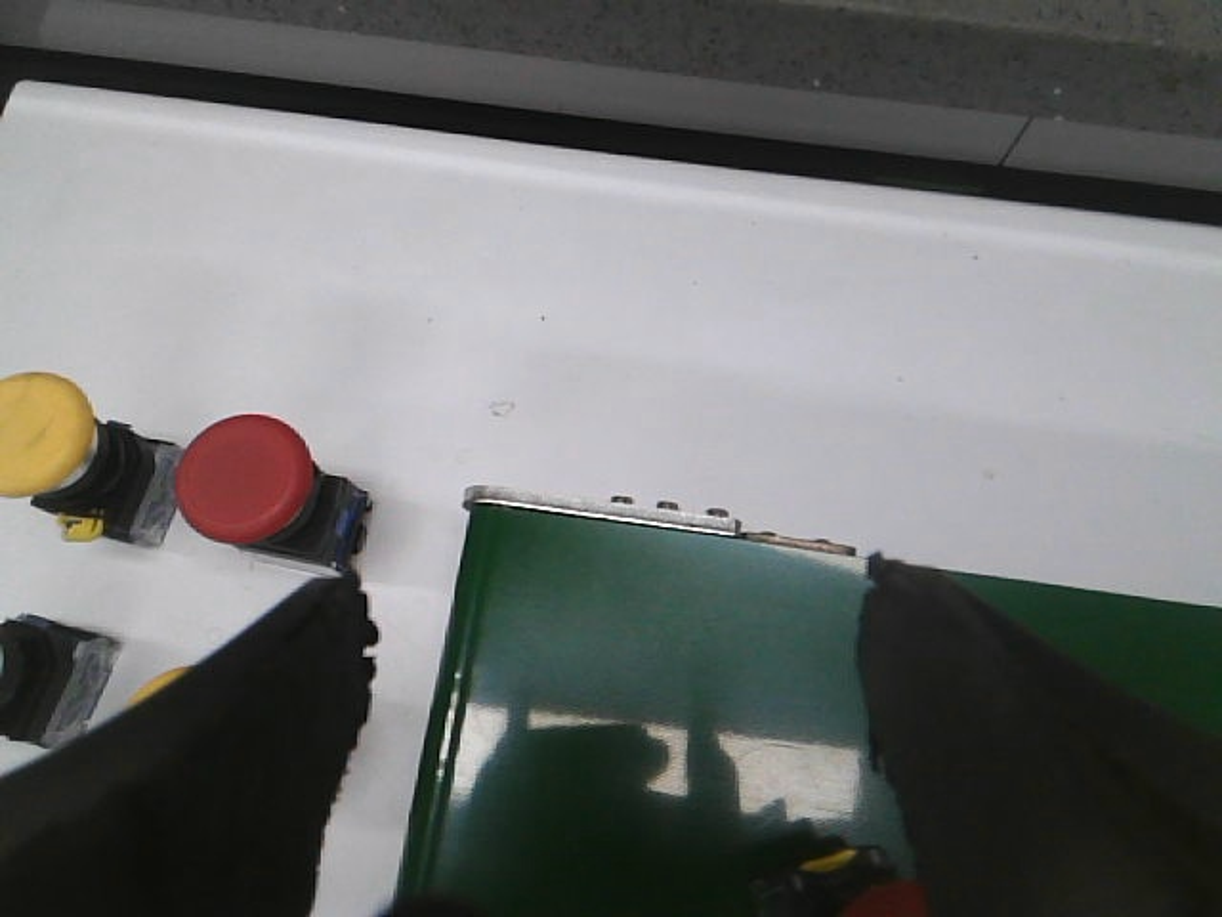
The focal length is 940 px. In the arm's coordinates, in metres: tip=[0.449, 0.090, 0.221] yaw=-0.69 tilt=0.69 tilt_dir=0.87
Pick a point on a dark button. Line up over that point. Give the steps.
Dark button: at (29, 669)
Spot straight below the gripper: (585, 721)
Offset right in the picture ≈ -0.164 m
Offset up in the picture ≈ 0.011 m
Picture right, in the arm's axes = (cos(yaw), sin(yaw)) = (cos(-0.69), sin(-0.69)) = (0.771, -0.637)
Picture up, in the arm's axes = (-sin(yaw), cos(yaw)) = (0.637, 0.771)
Move = offset right × picture right + offset up × picture up = -0.164 × (0.771, -0.637) + 0.011 × (0.637, 0.771) = (-0.119, 0.113) m
Target = tip + move = (0.449, 0.090) + (-0.119, 0.113) = (0.330, 0.203) m
Distance to move = √((-0.119)² + 0.113²) = 0.164 m
Already lined up (within 0.02 m)? 0.164 ≥ 0.02, so no
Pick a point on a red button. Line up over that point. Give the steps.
Red button: at (245, 480)
Spot straight below the gripper: (585, 721)
Offset right in the picture ≈ -0.098 m
Offset up in the picture ≈ 0.062 m
Picture right, in the arm's axes = (cos(yaw), sin(yaw)) = (cos(-0.69), sin(-0.69)) = (0.771, -0.637)
Picture up, in the arm's axes = (-sin(yaw), cos(yaw)) = (0.637, 0.771)
Move = offset right × picture right + offset up × picture up = -0.098 × (0.771, -0.637) + 0.062 × (0.637, 0.771) = (-0.036, 0.110) m
Target = tip + move = (0.449, 0.090) + (-0.036, 0.110) = (0.413, 0.200) m
Distance to move = √((-0.036)² + 0.110²) = 0.116 m
Already lined up (within 0.02 m)? 0.116 ≥ 0.02, so no
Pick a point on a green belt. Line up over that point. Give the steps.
Green belt: at (650, 652)
Spot straight below the gripper: (585, 721)
Offset right in the picture ≈ 0.017 m
Offset up in the picture ≈ 0.018 m
Picture right, in the arm's axes = (cos(yaw), sin(yaw)) = (cos(-0.69), sin(-0.69)) = (0.771, -0.637)
Picture up, in the arm's axes = (-sin(yaw), cos(yaw)) = (0.637, 0.771)
Move = offset right × picture right + offset up × picture up = 0.017 × (0.771, -0.637) + 0.018 × (0.637, 0.771) = (0.025, 0.003) m
Target = tip + move = (0.449, 0.090) + (0.025, 0.003) = (0.474, 0.093) m
Distance to move = √(0.025² + 0.003²) = 0.025 m
Already lined up (within 0.02 m)? 0.025 ≥ 0.02, so no
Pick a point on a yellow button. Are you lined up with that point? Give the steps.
Yellow button: at (42, 430)
Spot straight below the gripper: (585, 721)
Offset right in the picture ≈ -0.156 m
Offset up in the picture ≈ 0.075 m
Picture right, in the arm's axes = (cos(yaw), sin(yaw)) = (cos(-0.69), sin(-0.69)) = (0.771, -0.637)
Picture up, in the arm's axes = (-sin(yaw), cos(yaw)) = (0.637, 0.771)
Move = offset right × picture right + offset up × picture up = -0.156 × (0.771, -0.637) + 0.075 × (0.637, 0.771) = (-0.073, 0.157) m
Target = tip + move = (0.449, 0.090) + (-0.073, 0.157) = (0.376, 0.247) m
Distance to move = √((-0.073)² + 0.157²) = 0.173 m
Lined up (within 0.02 m)? 0.173 ≥ 0.02, so no
